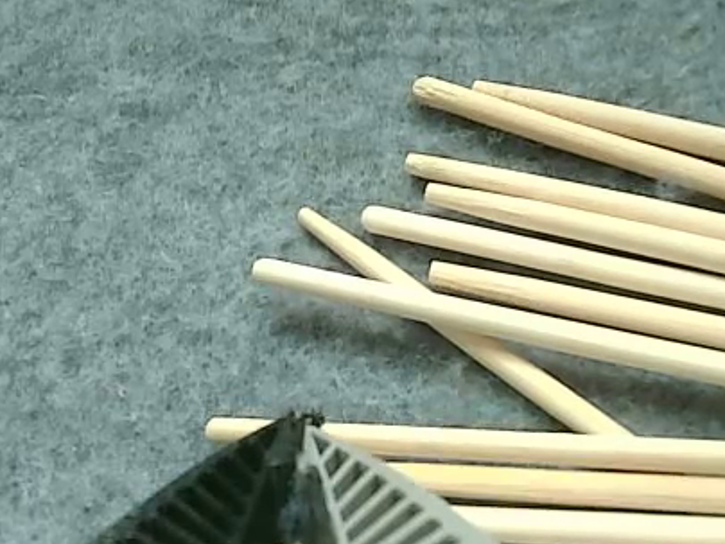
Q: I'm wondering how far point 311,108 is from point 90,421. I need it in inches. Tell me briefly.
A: They're about 3.3 inches apart.
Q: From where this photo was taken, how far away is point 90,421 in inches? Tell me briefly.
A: The depth is 6.6 inches.
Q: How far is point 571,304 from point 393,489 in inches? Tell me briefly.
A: I'd say 2.2 inches.
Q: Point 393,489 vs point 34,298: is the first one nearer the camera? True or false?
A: True.
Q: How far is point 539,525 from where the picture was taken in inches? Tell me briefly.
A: Depth: 5.3 inches.
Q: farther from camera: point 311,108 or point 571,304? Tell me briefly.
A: Probably point 311,108.
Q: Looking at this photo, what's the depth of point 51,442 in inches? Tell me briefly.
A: It's about 6.7 inches away.
